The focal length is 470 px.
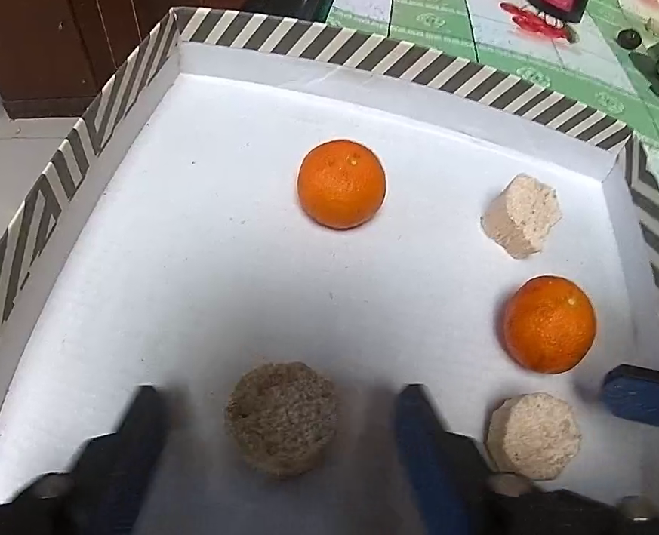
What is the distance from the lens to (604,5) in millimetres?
377

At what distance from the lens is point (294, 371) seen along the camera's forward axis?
0.379ft

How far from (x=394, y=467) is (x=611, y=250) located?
0.140 meters

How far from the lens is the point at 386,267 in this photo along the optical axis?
0.524 feet

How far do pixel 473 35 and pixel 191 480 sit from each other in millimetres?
310

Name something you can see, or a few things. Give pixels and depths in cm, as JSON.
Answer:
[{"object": "brown round crumbly cake", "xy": [281, 428], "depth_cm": 10.8}, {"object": "shallow white cardboard tray", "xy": [227, 28], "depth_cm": 17.9}]

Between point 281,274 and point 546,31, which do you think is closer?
point 281,274

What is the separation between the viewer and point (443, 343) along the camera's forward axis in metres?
0.147

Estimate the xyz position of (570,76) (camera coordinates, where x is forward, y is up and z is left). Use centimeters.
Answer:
(26.9, 12.9, -16.8)

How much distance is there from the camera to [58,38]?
105.8 cm

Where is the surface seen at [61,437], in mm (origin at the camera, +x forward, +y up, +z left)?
(111, -49, 76)

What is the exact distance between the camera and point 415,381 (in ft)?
0.457

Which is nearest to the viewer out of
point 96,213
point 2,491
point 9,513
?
point 9,513

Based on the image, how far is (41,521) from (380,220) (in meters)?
0.143

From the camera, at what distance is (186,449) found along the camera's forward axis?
0.118 metres

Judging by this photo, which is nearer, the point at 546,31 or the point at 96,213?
the point at 96,213

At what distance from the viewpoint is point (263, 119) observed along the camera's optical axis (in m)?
0.190

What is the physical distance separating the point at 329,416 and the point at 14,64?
61.44 inches
